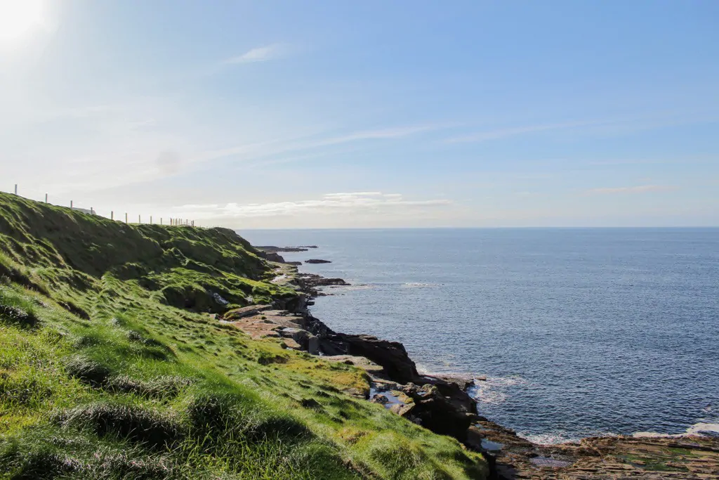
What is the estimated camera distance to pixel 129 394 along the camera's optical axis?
1242cm

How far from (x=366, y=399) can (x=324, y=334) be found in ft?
108

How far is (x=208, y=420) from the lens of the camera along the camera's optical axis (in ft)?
40.5

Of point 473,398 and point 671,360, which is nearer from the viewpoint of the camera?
point 473,398

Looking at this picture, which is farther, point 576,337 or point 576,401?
point 576,337

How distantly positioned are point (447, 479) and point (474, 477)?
529cm

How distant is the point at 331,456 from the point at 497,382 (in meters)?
46.3

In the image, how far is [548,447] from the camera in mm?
38969

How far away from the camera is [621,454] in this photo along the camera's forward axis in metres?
37.3

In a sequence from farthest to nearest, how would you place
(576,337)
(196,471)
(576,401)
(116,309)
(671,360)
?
1. (576,337)
2. (671,360)
3. (576,401)
4. (116,309)
5. (196,471)

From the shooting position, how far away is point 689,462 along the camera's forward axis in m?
35.7

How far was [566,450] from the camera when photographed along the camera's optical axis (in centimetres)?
3816

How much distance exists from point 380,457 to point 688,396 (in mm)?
47626

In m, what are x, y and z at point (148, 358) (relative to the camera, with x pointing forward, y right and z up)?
(16.11, -7.19, -4.05)

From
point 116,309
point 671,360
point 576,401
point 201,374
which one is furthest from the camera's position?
point 671,360

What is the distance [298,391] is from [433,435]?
7691mm

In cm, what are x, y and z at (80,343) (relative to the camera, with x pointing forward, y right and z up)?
(1470, -869, -321)

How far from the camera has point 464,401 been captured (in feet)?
148

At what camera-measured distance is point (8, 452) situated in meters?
8.88

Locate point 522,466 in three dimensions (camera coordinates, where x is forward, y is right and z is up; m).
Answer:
(35.16, 12.15, -16.88)

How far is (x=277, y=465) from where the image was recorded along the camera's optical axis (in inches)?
461

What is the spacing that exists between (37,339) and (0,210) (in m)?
33.0

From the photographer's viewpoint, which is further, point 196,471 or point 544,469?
point 544,469
